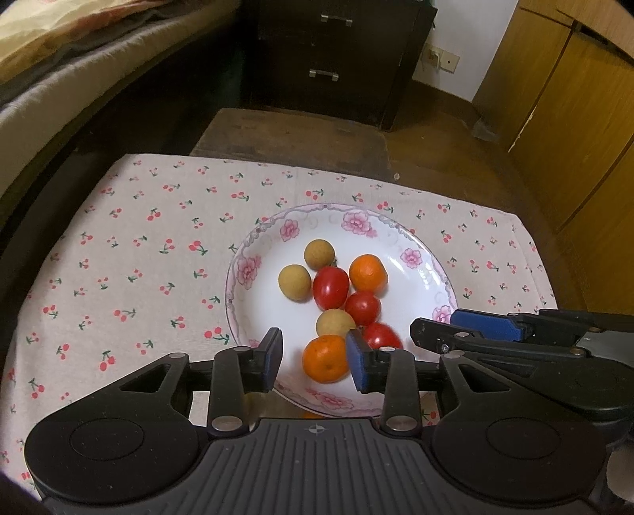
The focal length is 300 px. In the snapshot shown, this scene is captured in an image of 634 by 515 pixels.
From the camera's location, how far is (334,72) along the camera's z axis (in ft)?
2.66

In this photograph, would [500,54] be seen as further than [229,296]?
Yes

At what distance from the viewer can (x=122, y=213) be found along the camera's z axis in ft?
0.87

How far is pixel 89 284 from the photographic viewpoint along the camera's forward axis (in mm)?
212

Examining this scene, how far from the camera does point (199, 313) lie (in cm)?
22.6

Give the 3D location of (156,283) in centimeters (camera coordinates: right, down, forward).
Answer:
(-13.9, 1.4, 23.1)

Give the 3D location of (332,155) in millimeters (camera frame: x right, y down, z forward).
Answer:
(22, -159, 399)

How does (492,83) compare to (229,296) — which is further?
(492,83)

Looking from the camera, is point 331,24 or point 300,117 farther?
point 331,24

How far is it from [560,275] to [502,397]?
894 mm

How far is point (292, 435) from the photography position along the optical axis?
5.8 centimetres

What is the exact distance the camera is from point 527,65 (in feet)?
2.37

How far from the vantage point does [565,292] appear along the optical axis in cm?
62.9

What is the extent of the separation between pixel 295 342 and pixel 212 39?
0.73 metres

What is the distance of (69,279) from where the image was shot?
0.21m

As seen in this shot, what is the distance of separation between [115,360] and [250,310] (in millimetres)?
120

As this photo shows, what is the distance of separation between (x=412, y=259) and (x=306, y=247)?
0.10 meters

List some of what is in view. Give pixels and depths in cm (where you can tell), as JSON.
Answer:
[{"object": "cherry-print cloth", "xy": [139, 254], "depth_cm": 24.4}, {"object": "wooden cabinet", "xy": [575, 99]}, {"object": "tomato", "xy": [330, 287], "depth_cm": 23.0}, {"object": "white floral plate", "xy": [254, 269], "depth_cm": 23.7}]
